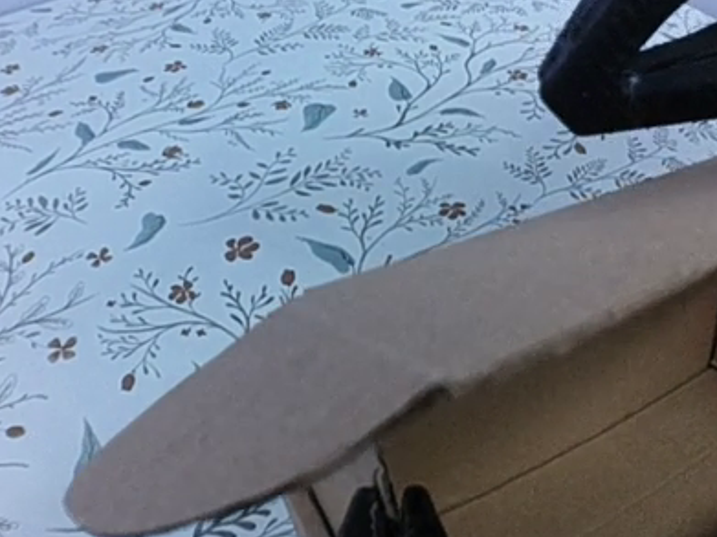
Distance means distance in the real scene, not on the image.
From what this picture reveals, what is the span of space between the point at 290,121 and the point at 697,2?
51.3 centimetres

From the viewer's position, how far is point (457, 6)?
506 mm

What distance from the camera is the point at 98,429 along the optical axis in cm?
21.5

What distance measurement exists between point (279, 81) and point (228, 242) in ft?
0.518

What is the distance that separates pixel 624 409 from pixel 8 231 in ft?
0.964

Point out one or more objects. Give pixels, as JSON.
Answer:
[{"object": "black wedge", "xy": [690, 0]}]

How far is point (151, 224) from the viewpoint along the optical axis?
297 millimetres

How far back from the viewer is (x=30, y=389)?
8.84 inches

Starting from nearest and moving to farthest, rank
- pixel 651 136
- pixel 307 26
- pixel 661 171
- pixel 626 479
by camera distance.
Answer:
pixel 626 479
pixel 661 171
pixel 651 136
pixel 307 26

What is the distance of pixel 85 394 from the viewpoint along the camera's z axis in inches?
8.87

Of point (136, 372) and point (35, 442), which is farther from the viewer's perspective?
point (136, 372)

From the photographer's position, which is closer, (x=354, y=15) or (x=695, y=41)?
(x=695, y=41)

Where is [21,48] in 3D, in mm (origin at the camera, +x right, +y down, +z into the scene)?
(-284, -174, 447)

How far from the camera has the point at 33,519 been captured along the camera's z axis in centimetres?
18.7

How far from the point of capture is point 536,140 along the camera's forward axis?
35.3 centimetres

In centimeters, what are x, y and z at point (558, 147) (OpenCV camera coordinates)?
(11.8, -7.0, 35.0)

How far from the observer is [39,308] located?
0.255 m

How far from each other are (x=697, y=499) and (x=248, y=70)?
0.366 meters
